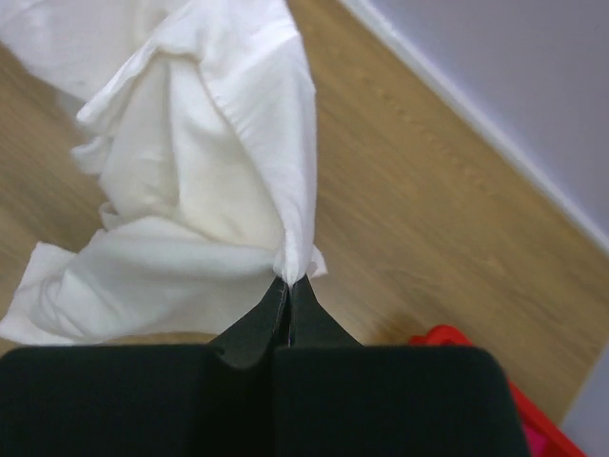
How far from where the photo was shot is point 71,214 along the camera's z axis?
405 millimetres

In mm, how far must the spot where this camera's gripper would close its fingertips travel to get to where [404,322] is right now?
348

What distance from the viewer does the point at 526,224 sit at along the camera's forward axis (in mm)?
516

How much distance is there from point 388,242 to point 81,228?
1.169 feet

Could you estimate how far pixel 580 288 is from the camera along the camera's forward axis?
0.517 metres

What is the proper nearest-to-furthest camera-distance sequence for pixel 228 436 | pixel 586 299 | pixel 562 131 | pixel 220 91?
pixel 228 436
pixel 220 91
pixel 562 131
pixel 586 299

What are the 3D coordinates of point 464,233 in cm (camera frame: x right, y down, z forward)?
(20.9, 0.4, 49.5)

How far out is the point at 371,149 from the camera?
0.487 m

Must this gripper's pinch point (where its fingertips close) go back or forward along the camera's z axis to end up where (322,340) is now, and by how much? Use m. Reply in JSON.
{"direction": "back", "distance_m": 0.067}

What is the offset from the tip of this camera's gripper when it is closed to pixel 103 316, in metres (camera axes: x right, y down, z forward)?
(-0.158, 0.049, 0.149)

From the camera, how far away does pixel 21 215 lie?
1.297 feet

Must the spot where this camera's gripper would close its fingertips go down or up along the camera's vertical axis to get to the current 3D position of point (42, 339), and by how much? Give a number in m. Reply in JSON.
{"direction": "down", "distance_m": 0.087}

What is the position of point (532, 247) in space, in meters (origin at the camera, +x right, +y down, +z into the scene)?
(0.311, 0.023, 0.512)

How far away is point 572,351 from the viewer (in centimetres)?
50.0

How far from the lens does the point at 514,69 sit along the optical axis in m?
0.451

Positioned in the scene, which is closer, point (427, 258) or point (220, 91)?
point (220, 91)

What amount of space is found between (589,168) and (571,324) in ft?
0.689

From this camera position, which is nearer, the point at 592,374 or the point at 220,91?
the point at 220,91

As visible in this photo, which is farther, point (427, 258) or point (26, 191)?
point (427, 258)

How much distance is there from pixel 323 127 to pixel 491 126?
249 mm

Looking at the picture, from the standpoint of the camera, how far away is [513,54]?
43.8 cm

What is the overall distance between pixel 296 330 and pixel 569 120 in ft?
1.677

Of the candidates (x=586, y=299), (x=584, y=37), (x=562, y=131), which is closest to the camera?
(x=584, y=37)

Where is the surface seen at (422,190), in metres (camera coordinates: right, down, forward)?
(0.153, -0.052, 0.492)

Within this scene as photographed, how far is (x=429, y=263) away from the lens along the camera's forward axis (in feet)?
1.569

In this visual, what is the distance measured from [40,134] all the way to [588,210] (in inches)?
28.22

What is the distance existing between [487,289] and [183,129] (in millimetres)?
428
